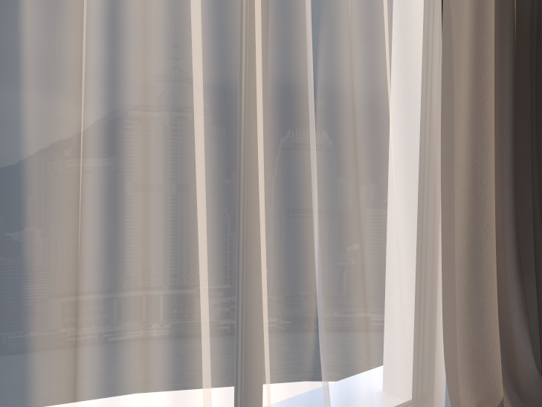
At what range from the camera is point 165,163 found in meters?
1.62

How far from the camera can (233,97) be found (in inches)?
66.4

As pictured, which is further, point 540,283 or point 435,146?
point 540,283

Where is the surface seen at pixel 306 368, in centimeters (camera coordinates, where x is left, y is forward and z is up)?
(-11, 193, -48)

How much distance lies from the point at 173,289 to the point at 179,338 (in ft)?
0.40

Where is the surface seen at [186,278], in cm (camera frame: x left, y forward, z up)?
(20, 165, -18)

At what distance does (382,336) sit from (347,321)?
0.20m

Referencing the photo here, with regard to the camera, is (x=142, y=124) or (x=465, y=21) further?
(x=465, y=21)

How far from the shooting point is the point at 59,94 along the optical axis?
143 cm

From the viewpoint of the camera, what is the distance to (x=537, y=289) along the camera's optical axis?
248cm

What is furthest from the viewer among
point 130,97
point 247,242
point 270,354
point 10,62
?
point 270,354

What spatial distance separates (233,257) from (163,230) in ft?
0.70

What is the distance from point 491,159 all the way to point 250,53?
106cm

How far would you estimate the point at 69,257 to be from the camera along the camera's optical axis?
1.48 meters

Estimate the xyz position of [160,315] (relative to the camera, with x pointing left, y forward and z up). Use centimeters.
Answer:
(26, 168, -27)

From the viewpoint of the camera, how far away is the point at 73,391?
1548 millimetres

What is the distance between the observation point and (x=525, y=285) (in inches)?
95.7

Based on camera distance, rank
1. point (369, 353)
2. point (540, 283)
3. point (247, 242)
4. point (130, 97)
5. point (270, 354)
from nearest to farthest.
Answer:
point (130, 97) → point (247, 242) → point (270, 354) → point (369, 353) → point (540, 283)

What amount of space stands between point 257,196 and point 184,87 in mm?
337

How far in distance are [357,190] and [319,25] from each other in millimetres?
510

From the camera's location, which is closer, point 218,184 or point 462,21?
point 218,184

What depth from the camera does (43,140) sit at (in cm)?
144

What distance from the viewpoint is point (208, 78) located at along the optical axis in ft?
5.64
